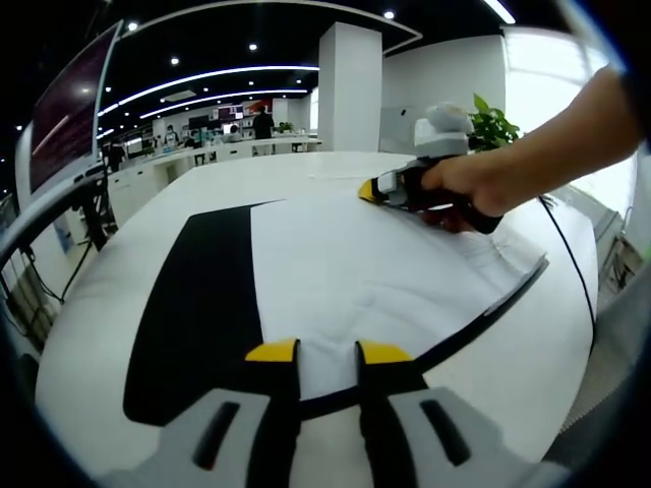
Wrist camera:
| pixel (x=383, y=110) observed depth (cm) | 313 |
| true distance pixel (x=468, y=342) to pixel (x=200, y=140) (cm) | 576 |
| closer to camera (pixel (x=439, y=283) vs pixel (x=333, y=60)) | pixel (x=439, y=283) |
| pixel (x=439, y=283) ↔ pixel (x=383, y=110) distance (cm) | 390 |
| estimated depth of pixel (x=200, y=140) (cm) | 414 |
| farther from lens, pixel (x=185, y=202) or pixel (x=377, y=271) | pixel (x=185, y=202) |
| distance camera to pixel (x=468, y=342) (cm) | 12 |
